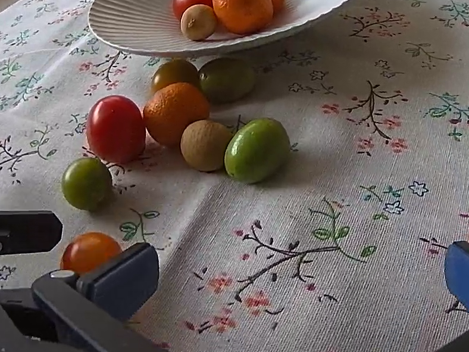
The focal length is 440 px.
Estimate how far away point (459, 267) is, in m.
0.114
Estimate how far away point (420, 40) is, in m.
0.305
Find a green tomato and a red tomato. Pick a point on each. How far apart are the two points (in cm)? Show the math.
Green tomato: at (86, 183), depth ≈ 20.1 cm
Red tomato: at (116, 128), depth ≈ 21.8 cm
Gap across the image ≈ 2.9 cm
Depth gap = 21.8 − 20.1 = 1.7 cm
Straight-line distance = √(gap across the image² + depth gap²) = √(2.9² + 1.7²) = 3.4 cm
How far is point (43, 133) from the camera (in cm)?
26.0
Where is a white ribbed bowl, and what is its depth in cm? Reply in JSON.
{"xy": [127, 12], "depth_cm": 31.4}
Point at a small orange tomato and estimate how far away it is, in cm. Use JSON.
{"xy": [91, 252], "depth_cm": 16.6}
